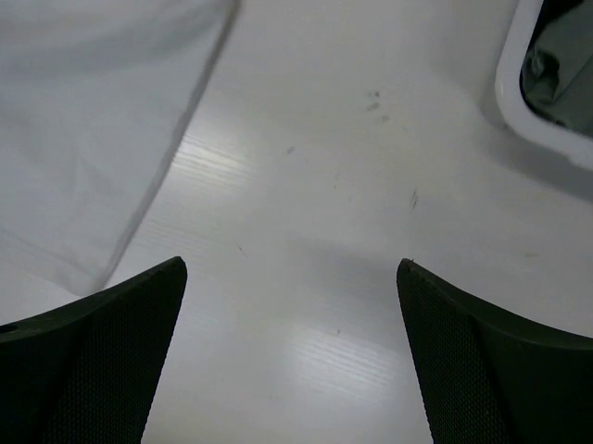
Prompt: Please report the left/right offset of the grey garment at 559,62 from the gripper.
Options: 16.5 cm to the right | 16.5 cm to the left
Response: 16.5 cm to the right

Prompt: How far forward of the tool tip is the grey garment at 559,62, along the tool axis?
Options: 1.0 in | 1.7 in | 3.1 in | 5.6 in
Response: 5.6 in

